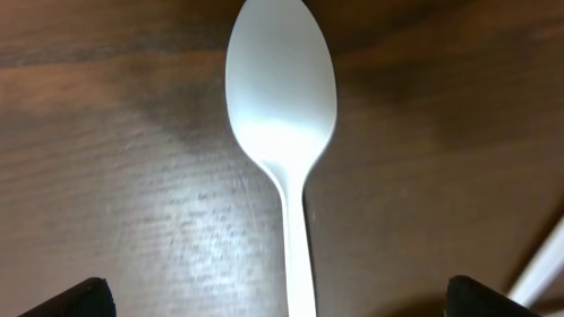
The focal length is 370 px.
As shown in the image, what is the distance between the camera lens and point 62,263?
14.8cm

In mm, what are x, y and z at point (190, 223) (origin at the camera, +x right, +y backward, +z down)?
(-36, -143, 26)

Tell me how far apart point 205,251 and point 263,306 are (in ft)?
0.117

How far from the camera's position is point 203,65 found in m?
0.124

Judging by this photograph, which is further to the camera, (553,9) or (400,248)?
(400,248)

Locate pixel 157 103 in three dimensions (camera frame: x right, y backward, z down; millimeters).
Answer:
(-43, -128, -19)

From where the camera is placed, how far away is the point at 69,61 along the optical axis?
12.3 centimetres

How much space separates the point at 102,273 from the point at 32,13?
0.101 meters

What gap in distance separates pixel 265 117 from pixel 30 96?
83 millimetres

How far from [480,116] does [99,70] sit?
0.133 metres

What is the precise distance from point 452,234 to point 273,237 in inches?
2.81

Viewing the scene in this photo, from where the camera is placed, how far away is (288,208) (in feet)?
0.463

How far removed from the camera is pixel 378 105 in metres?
0.130

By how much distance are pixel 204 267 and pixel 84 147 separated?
0.066m

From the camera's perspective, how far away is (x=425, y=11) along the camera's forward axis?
120 mm

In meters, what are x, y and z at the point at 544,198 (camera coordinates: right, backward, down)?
(0.101, -0.142, 0.016)

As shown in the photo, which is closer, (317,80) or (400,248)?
(317,80)

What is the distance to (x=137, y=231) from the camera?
0.144 metres

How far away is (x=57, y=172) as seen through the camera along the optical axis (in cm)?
13.5

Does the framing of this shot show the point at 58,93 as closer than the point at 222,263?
Yes

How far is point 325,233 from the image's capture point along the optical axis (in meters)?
0.145
